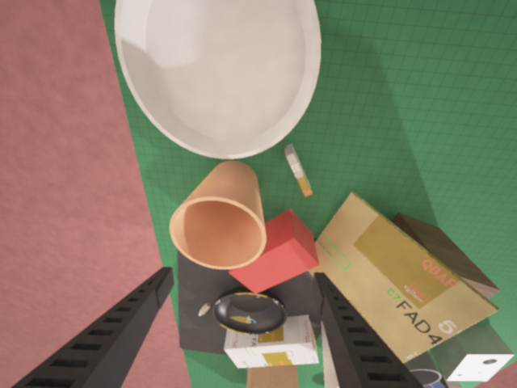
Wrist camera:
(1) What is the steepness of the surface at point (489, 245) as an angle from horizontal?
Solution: 0°
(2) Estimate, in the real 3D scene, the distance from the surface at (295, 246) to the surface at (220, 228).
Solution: 8.1 cm
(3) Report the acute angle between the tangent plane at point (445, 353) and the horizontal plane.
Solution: 90°
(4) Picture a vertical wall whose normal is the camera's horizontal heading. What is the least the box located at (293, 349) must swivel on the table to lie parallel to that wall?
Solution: 16°
